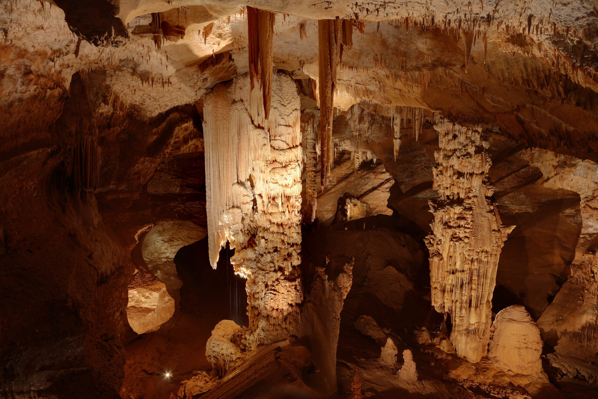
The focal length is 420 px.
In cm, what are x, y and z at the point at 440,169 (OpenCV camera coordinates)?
(235, -50, 699)

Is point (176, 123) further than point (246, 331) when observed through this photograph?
Yes

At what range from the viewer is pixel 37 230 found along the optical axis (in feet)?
14.9

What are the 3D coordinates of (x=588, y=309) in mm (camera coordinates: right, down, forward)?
(5047, 1910, 7348)

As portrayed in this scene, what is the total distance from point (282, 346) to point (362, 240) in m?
6.41

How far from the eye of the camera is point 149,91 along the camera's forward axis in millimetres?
6301

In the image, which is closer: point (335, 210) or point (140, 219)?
point (140, 219)

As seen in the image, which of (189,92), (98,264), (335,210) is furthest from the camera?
(335,210)

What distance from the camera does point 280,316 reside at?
577 cm

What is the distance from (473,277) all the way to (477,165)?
5.80 ft

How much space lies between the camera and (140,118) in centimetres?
721

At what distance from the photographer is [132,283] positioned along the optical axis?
8.07m

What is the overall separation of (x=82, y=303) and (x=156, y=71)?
10.1 ft

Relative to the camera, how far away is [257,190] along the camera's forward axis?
19.3 feet

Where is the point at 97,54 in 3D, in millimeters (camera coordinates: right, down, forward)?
(-2191, -1577, 4574)

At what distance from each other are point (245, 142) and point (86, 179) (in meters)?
2.22

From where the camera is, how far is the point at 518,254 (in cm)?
1024

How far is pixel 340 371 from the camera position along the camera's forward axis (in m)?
6.59

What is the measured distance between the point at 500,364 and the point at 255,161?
494 centimetres

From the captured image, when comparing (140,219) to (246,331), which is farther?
(140,219)

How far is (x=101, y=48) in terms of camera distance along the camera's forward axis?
14.6 feet

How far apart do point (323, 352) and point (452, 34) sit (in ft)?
14.4

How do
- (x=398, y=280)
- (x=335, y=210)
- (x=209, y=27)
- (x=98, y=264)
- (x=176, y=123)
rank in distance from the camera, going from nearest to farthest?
(x=209, y=27)
(x=98, y=264)
(x=176, y=123)
(x=398, y=280)
(x=335, y=210)
